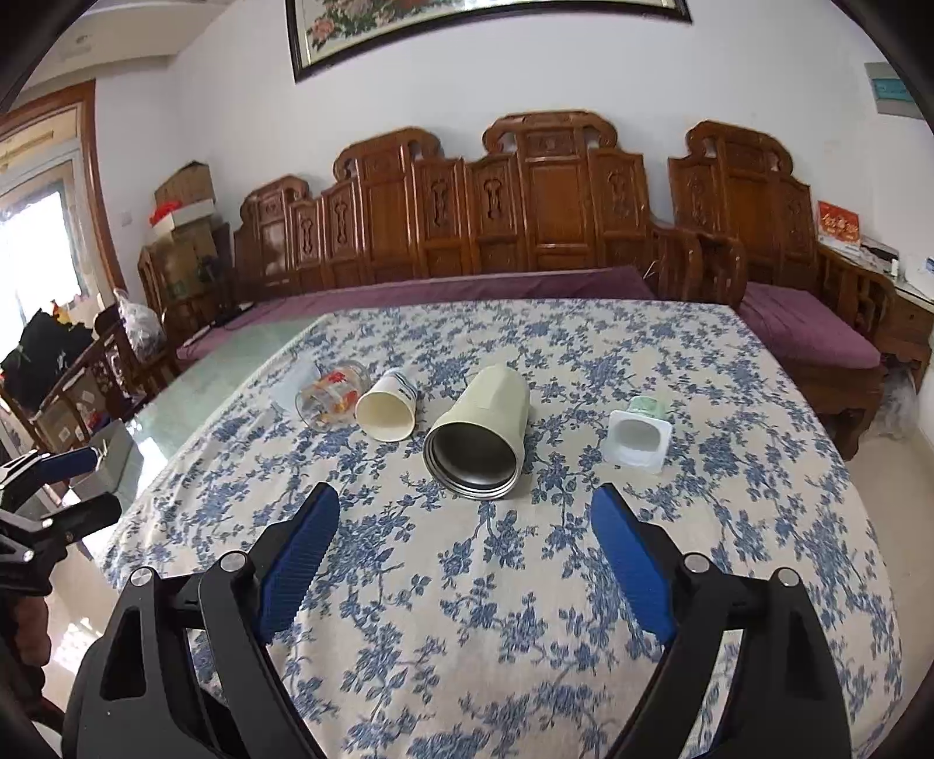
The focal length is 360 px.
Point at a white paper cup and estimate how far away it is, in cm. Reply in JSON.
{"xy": [384, 412], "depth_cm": 42.3}
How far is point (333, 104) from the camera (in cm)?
120.7
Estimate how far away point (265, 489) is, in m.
0.386
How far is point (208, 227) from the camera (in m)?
1.589
